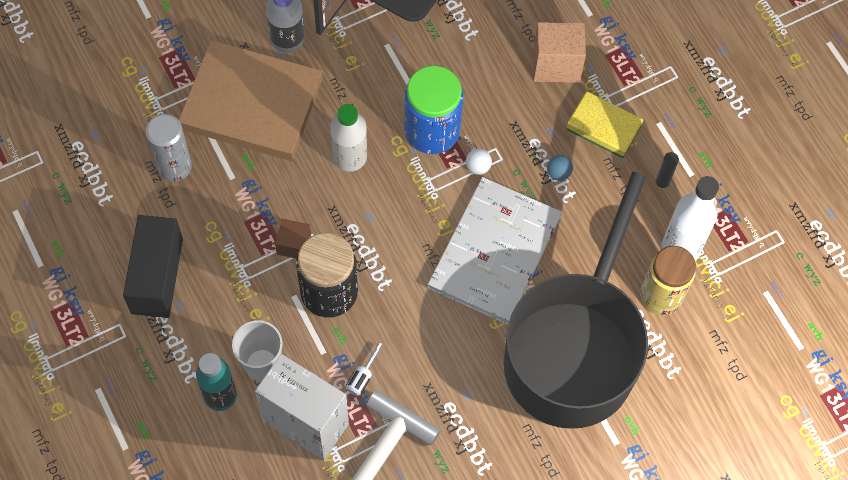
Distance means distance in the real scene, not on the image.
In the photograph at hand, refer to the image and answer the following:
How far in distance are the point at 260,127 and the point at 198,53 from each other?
0.589 feet

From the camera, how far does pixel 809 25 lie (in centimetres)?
265.1

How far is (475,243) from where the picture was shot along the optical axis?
247.8cm

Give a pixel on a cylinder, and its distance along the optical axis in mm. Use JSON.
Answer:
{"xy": [667, 169], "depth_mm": 2476}

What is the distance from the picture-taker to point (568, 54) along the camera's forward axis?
252.1 centimetres

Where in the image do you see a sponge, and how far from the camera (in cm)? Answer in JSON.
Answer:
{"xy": [604, 124], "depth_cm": 254.9}

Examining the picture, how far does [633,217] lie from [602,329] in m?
0.191

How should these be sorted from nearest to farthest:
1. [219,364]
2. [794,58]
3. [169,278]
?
[219,364] < [169,278] < [794,58]

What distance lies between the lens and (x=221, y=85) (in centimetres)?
255.9

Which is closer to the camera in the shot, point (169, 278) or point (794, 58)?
point (169, 278)

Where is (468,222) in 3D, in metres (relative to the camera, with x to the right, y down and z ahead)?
(0.067, -0.026, 2.491)

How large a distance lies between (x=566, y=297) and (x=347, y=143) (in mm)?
397

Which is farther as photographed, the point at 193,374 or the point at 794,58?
the point at 794,58

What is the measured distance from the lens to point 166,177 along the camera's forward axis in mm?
2511

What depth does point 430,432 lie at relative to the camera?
235.8cm

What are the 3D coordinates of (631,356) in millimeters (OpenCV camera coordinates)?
(306, 172, 2430)

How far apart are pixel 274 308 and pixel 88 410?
30.8 cm

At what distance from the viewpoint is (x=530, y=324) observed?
2446mm

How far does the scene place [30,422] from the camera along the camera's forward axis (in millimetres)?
2379
